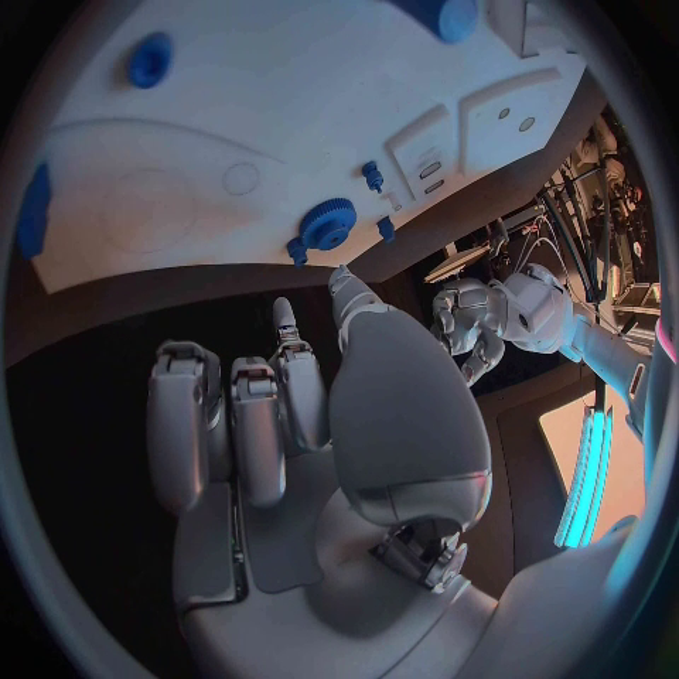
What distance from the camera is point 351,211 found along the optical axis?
6.51 inches

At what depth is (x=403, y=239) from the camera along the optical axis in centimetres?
35.3

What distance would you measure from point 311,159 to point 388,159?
0.068m

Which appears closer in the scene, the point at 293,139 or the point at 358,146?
the point at 293,139

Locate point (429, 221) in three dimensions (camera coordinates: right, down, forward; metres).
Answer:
(0.173, -0.171, 0.296)

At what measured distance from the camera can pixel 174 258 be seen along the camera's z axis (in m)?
0.117

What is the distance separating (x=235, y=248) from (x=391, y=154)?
15.1 cm

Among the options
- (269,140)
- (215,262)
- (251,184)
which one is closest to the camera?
(269,140)

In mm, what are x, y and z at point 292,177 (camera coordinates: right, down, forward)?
(-30, -91, 114)

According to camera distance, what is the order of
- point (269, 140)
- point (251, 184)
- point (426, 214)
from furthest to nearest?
point (426, 214)
point (251, 184)
point (269, 140)

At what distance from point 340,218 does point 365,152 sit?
59 mm

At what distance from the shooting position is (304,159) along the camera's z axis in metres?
0.103

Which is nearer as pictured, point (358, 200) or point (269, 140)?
point (269, 140)

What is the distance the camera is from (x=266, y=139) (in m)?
0.077

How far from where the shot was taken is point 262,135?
73mm

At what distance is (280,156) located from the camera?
0.305 feet

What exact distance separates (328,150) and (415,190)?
117 mm

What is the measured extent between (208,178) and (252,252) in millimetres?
97

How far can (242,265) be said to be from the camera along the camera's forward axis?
7.66 inches

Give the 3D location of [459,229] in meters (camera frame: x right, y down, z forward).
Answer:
(0.333, -0.234, 0.412)

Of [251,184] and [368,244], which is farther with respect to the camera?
[368,244]

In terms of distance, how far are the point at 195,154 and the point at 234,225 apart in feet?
0.217

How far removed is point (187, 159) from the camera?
62mm
